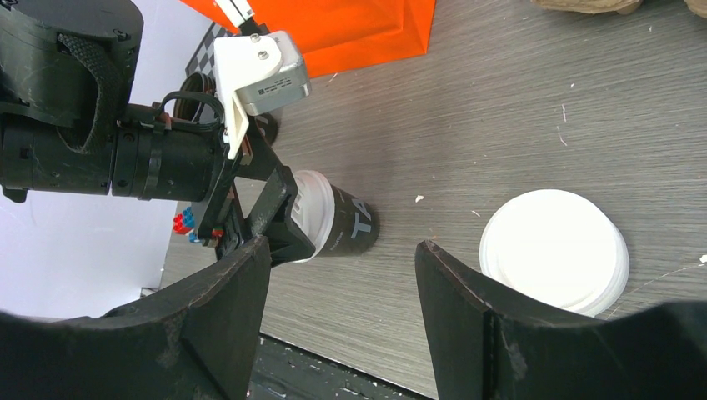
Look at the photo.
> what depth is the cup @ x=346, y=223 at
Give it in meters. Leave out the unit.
0.344
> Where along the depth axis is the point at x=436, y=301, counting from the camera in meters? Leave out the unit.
0.116
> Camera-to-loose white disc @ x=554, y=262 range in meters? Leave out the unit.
0.247
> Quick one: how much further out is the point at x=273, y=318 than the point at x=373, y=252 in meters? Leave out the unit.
0.088
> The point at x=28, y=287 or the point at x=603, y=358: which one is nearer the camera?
point at x=603, y=358
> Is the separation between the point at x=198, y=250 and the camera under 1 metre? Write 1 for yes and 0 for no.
1
